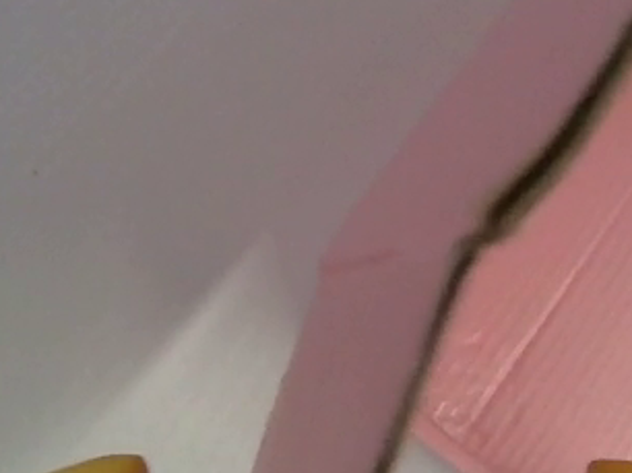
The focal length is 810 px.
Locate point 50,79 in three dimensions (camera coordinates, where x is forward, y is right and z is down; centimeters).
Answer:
(21.3, -6.9, -4.1)

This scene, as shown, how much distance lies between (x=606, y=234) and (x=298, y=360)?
9.4 cm

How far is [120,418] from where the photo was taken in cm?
20.5

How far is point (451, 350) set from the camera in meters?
0.214

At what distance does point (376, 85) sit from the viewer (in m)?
0.225

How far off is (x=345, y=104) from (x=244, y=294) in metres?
0.059

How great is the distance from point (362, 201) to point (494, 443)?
2.85 inches

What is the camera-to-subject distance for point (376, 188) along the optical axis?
0.709 ft

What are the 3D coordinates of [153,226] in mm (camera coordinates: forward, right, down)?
(212, -41, -3)

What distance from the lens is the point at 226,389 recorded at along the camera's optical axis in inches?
8.24

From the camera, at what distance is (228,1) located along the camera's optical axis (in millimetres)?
223

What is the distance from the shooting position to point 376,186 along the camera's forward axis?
0.709ft

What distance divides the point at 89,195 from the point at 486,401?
11.6 cm

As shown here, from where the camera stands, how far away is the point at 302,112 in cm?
22.1

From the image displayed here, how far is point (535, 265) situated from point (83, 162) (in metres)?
0.124

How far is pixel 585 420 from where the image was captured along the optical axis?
0.713 feet

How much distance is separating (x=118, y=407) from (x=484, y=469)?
94 millimetres

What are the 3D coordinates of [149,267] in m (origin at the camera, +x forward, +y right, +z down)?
(0.210, -0.042, 0.008)
